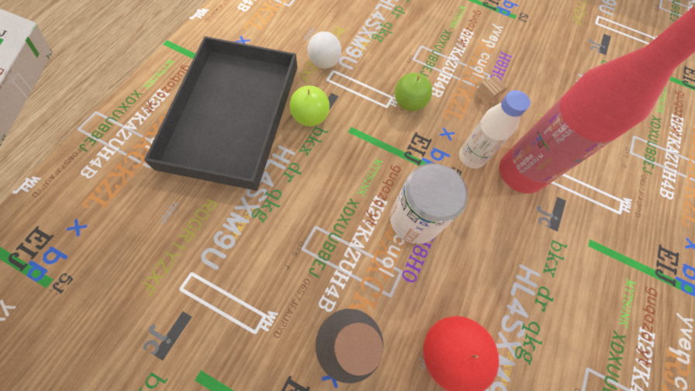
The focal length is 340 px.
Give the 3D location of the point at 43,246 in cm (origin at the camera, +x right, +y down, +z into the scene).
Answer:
(-40.3, 6.7, 44.7)

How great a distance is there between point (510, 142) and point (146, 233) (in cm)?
56.5

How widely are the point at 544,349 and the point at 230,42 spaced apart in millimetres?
647

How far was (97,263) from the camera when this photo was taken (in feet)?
1.45

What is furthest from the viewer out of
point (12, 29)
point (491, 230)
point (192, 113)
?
point (192, 113)

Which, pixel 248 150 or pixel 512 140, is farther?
pixel 512 140

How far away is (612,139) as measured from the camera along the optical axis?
377mm

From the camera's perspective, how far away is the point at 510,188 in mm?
519

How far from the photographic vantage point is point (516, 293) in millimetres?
459

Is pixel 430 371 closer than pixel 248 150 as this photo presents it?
Yes

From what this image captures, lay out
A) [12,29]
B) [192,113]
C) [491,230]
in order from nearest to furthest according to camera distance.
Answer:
[12,29] < [491,230] < [192,113]

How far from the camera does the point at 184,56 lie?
582 millimetres

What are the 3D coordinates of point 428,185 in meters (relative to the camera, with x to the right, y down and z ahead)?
(0.094, -0.012, 0.391)

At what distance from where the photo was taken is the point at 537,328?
0.44 m

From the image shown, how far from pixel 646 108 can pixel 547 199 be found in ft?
0.67

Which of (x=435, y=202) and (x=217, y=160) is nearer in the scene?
(x=435, y=202)

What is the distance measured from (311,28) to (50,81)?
1271 mm

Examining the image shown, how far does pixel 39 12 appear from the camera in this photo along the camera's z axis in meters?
1.42

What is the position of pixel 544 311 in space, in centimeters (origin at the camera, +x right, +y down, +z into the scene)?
(26.4, 15.5, 45.2)

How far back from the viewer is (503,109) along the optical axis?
418 mm

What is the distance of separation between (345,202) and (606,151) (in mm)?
441

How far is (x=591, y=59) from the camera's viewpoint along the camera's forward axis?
634 mm

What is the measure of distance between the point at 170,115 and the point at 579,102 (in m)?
0.53
